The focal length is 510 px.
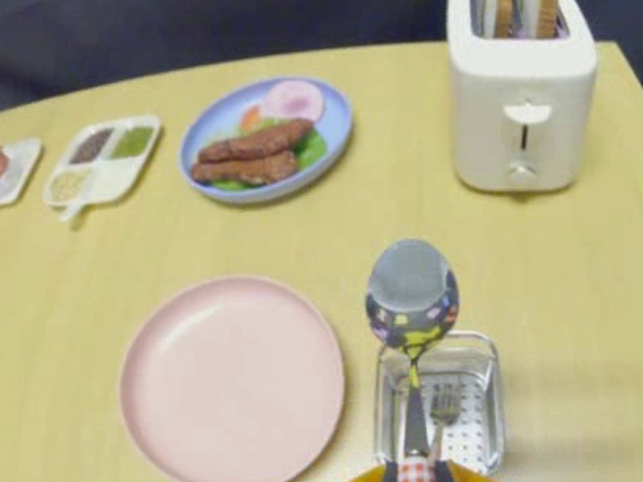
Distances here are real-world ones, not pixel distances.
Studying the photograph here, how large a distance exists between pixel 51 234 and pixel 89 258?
96mm

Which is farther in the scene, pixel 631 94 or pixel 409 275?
pixel 631 94

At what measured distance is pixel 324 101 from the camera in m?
0.59

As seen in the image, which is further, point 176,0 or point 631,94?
point 176,0

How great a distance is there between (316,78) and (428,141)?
0.726 feet

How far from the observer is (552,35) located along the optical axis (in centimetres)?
37.8

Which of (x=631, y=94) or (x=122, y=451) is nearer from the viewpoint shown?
(x=122, y=451)

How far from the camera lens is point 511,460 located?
316 mm

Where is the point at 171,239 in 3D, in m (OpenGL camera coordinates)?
(-0.163, 0.002, -0.532)

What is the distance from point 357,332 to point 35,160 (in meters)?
0.59

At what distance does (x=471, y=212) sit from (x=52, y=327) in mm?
464

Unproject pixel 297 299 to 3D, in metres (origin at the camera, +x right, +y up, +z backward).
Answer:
(-0.020, -0.055, -0.418)

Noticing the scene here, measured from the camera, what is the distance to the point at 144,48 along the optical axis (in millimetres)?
813

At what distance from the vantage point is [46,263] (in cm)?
55.9

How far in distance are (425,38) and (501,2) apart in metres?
0.41

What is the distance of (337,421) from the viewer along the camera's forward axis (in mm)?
349

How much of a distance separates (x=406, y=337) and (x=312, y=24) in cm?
73.9

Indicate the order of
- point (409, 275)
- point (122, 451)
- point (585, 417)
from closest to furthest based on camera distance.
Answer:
point (409, 275), point (585, 417), point (122, 451)

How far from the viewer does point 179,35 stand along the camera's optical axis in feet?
2.60

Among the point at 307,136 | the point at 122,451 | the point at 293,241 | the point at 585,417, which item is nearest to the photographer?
the point at 585,417

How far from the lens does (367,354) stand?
0.40m

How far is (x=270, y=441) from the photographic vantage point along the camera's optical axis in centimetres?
36.2

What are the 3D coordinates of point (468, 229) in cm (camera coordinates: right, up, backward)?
(13.5, 1.2, -45.8)
